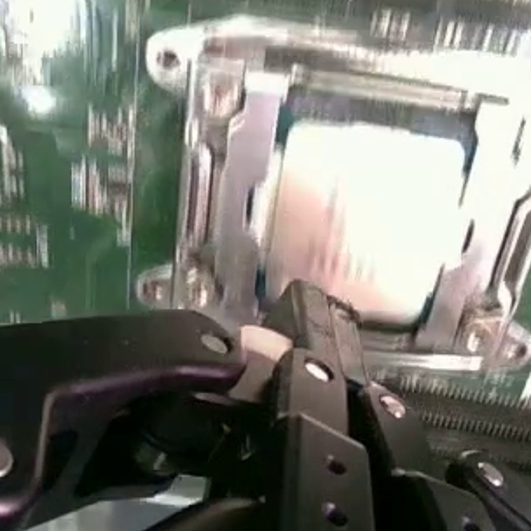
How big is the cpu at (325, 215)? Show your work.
True size: about 4.8 cm
Edge pixels: (253, 206), (459, 232)
Size in the image = sqrt((459 - 253)^2 + (232 - 206)^2) = 208 px
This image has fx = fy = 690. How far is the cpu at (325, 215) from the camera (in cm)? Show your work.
Depth = focal length * true size / size in the image = 690 * 4.8 / 208 = 15.9 cm
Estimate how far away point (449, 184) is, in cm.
15.2
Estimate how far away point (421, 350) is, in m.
0.179
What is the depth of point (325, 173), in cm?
15.3
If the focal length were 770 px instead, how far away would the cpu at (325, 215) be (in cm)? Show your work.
Depth = focal length * true size / size in the image = 770 * 4.8 / 208 = 17.8 cm
